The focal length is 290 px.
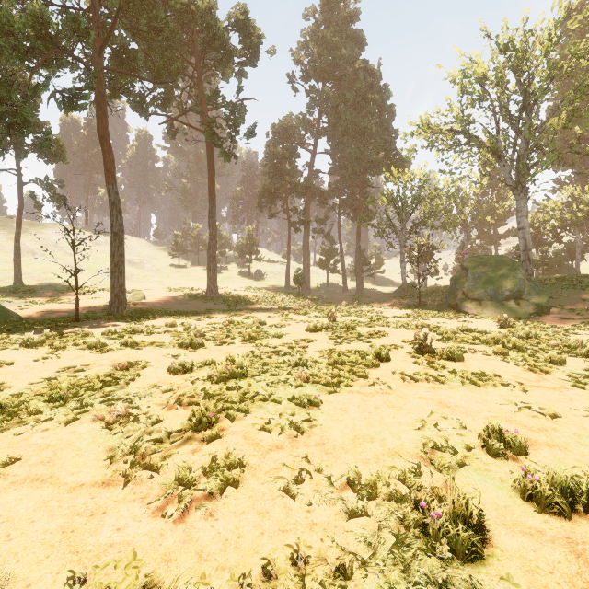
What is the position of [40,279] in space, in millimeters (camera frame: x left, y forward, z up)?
(29729, 34406, 1774)

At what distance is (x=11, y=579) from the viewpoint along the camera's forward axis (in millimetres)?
2258

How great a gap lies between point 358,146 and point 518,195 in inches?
767

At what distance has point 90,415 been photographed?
16.1 ft

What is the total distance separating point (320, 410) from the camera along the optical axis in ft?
16.9

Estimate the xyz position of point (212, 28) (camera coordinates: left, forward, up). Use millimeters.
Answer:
(6660, 23812, 21543)

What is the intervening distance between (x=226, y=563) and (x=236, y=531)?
31 centimetres

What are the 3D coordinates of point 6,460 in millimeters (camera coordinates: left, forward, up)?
(3548, 3633, -2049)

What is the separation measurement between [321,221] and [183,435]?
4277 centimetres

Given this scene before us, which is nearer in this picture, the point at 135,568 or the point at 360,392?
the point at 135,568

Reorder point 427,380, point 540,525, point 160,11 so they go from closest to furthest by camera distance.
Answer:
point 540,525 → point 427,380 → point 160,11

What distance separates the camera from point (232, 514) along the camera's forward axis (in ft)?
9.46

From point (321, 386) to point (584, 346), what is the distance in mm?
9790

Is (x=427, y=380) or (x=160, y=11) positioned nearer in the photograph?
(x=427, y=380)

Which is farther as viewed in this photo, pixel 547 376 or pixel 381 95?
pixel 381 95

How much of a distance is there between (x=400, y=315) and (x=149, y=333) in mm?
14484

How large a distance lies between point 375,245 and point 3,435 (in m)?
62.6

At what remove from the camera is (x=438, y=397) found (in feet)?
19.0

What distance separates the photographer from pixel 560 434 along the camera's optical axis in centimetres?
444

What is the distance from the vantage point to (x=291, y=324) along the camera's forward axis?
1477cm

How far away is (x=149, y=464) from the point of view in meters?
3.66

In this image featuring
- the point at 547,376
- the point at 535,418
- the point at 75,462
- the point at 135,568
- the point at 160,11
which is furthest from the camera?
the point at 160,11

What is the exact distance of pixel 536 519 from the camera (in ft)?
9.29
